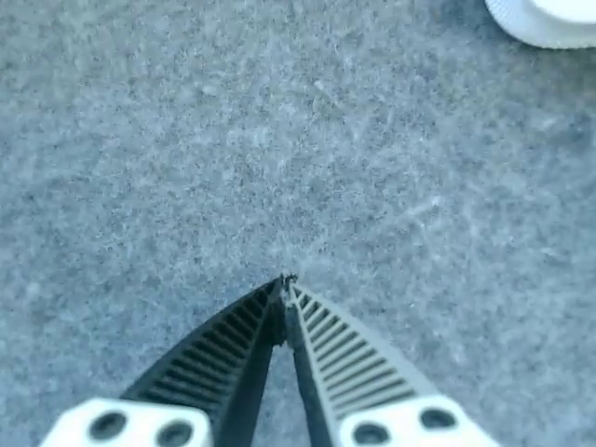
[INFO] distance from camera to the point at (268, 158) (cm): 22.0
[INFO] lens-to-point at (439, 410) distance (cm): 7.6
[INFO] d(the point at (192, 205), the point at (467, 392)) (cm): 16.2
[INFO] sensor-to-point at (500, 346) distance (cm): 19.6
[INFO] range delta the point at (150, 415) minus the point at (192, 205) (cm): -14.7
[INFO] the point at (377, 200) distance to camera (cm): 21.1
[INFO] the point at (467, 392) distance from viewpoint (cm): 19.5
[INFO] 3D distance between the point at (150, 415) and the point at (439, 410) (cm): 5.1
